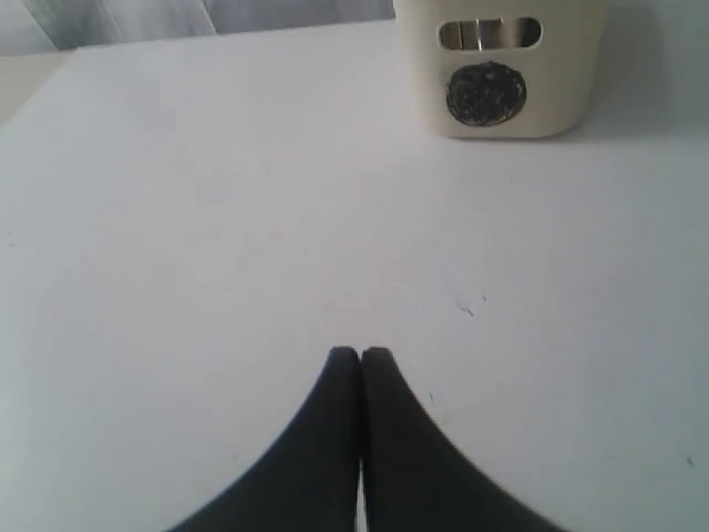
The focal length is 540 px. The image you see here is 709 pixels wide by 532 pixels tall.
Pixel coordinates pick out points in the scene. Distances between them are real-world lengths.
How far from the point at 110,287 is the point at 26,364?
0.084 metres

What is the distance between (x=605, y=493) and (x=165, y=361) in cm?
29.5

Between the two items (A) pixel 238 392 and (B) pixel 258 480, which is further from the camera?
(A) pixel 238 392

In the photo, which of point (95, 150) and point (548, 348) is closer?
point (548, 348)

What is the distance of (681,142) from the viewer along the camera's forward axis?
0.465 meters

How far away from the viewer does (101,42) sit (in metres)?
0.920

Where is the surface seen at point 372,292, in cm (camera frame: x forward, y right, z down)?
(41.4, 1.5, 3.9)

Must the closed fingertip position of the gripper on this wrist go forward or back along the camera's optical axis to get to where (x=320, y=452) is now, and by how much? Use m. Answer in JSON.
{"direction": "back", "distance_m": 0.043}

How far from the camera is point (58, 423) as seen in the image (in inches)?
14.93

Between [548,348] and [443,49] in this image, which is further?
[443,49]

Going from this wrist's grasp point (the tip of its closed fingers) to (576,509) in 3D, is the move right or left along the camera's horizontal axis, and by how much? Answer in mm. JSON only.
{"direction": "right", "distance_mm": 115}

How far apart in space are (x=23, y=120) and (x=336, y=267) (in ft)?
1.779

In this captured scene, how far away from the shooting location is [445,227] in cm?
44.8

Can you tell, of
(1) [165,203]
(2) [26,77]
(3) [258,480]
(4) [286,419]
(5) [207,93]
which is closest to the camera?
(3) [258,480]

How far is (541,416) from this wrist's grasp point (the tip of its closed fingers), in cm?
24.3

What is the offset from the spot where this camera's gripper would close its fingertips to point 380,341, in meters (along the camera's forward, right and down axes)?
(0.262, 0.018, 0.039)

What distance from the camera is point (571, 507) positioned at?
28.8 centimetres

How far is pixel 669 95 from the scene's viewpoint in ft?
1.675

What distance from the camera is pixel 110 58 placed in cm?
82.5

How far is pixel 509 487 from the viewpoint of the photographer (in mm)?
300

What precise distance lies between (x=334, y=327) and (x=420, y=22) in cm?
24.8

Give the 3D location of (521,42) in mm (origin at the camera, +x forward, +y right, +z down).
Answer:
(432, 133, -156)

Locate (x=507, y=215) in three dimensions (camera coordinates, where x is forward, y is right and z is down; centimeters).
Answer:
(44.5, 12.7, -2.1)

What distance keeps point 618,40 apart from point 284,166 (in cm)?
38.6

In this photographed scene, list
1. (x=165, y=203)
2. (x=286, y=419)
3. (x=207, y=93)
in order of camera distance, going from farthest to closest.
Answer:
(x=207, y=93) > (x=165, y=203) > (x=286, y=419)

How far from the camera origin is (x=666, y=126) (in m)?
0.483

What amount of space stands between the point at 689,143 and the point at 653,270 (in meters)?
0.150
